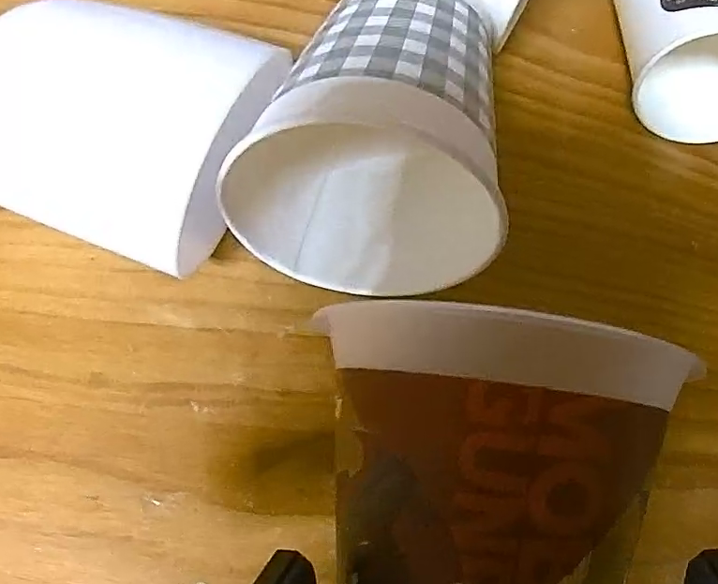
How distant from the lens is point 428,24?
0.453ft

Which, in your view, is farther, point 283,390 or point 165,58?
point 283,390

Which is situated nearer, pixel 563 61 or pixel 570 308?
pixel 570 308

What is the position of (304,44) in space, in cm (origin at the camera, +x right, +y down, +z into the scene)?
(-2.4, -9.2, 20.1)

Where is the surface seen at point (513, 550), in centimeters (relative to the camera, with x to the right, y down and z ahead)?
(2.4, 4.1, 8.2)

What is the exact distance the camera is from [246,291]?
0.168m

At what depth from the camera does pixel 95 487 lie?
0.467 ft

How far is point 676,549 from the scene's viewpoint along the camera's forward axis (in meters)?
0.166

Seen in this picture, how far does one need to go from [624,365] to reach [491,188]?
52mm

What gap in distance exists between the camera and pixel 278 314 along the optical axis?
168mm

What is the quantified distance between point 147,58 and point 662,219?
194 mm

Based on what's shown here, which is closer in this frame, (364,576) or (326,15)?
(364,576)

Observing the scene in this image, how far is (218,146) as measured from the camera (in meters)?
0.123

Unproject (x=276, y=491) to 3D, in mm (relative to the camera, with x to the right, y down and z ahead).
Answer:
(-24, 53, 151)

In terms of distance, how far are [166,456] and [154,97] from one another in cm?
9.2

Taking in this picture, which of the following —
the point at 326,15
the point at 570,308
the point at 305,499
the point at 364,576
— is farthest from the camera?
the point at 326,15

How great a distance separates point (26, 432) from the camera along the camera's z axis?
14.4 centimetres

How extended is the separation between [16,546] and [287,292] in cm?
11.0

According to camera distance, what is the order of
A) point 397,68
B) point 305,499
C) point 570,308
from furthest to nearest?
point 570,308, point 305,499, point 397,68

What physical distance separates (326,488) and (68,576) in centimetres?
8.1

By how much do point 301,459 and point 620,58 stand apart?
0.224m

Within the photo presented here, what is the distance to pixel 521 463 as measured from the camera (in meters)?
0.083

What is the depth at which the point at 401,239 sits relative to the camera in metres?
0.153
